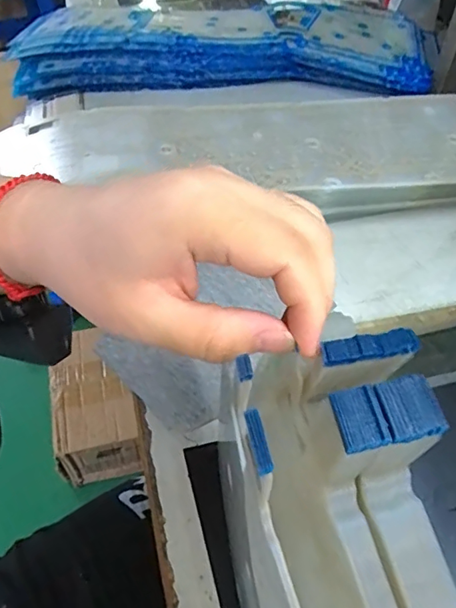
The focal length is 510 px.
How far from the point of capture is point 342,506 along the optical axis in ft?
0.589

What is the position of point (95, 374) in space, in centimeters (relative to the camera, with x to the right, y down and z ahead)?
(-28.6, 15.0, 109.1)

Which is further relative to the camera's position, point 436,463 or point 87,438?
point 87,438

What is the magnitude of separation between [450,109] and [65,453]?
2.837 feet

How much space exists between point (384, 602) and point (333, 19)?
2.063 feet

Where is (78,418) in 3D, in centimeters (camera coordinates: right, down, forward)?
(-30.1, 22.9, 102.2)

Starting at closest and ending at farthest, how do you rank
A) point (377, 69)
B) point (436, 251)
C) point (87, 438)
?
point (436, 251) < point (377, 69) < point (87, 438)

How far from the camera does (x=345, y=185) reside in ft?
1.316

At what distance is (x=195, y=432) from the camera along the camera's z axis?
318 millimetres

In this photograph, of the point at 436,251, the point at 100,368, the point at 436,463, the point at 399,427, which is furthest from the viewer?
the point at 100,368

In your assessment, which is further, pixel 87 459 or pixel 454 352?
pixel 87 459

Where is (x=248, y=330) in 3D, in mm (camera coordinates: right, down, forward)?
(7, 10, 188)

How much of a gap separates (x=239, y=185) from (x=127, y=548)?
17.18 inches

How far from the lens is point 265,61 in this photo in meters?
0.576

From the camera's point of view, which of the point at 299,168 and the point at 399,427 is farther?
the point at 299,168

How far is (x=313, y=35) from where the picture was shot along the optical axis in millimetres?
577

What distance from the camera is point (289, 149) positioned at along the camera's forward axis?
17.04 inches

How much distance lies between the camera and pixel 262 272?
179mm

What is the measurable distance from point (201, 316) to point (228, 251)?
2.9cm

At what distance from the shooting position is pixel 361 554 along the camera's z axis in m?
0.169

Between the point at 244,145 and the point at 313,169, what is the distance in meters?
0.063

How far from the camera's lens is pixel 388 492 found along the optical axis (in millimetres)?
184

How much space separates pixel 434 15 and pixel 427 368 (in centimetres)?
56.3
